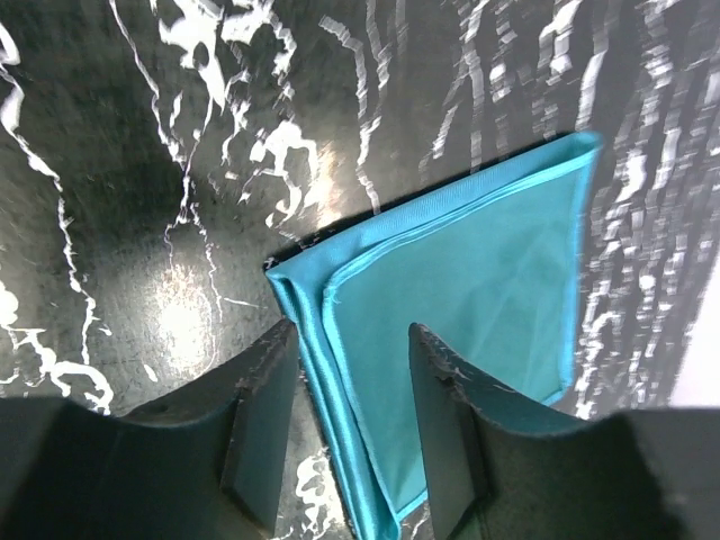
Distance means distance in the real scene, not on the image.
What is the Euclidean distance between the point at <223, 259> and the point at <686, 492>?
18.6 cm
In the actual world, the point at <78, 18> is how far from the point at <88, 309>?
10.3 cm
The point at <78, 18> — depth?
14.2 cm
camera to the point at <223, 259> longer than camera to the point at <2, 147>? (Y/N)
Y
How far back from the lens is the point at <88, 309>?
17.1 cm
